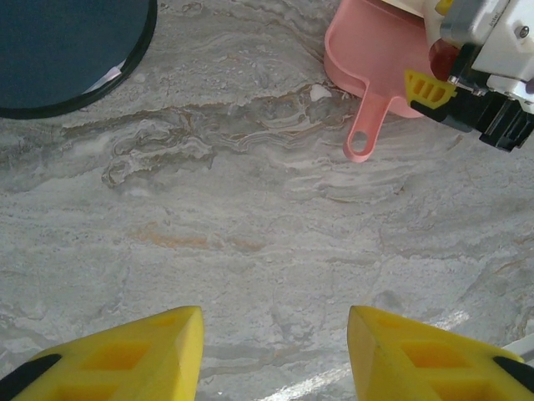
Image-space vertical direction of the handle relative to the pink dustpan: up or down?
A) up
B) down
B) down

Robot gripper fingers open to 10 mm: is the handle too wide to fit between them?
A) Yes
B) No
A) Yes

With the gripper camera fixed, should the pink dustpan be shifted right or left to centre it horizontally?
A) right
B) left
B) left

